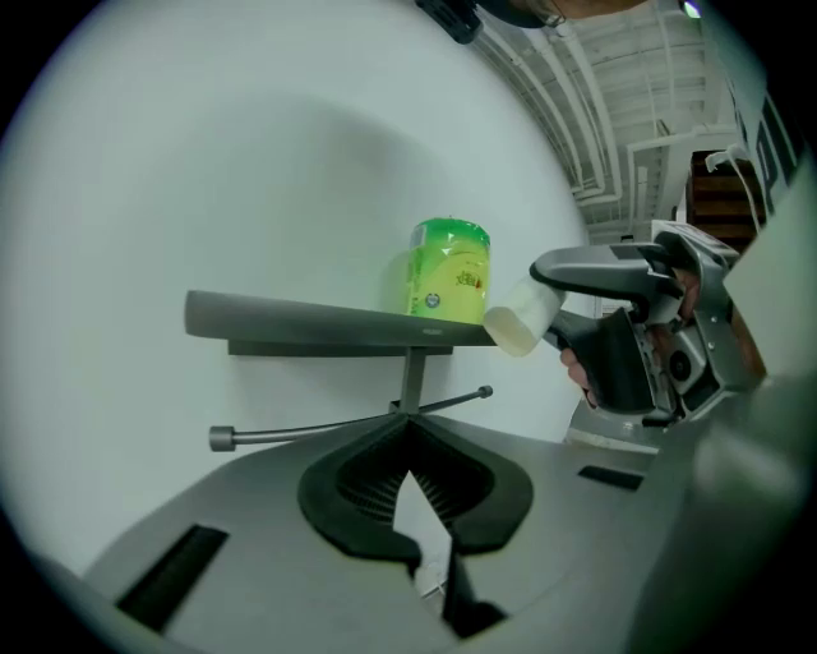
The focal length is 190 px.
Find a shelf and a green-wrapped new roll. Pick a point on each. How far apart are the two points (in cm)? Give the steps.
Shelf: pixel (295, 321), depth ≈ 8.2 cm
Green-wrapped new roll: pixel (449, 270), depth ≈ 16.8 cm
Gap in the image plane ≈ 10.2 cm
Depth gap = 16.8 − 8.2 = 8.6 cm
Distance = √(gap in the image plane² + depth gap²) = √(10.2² + 8.6²) = 13.3 cm
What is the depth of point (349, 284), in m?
0.190
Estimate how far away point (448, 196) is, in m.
0.262
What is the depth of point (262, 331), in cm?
7.3
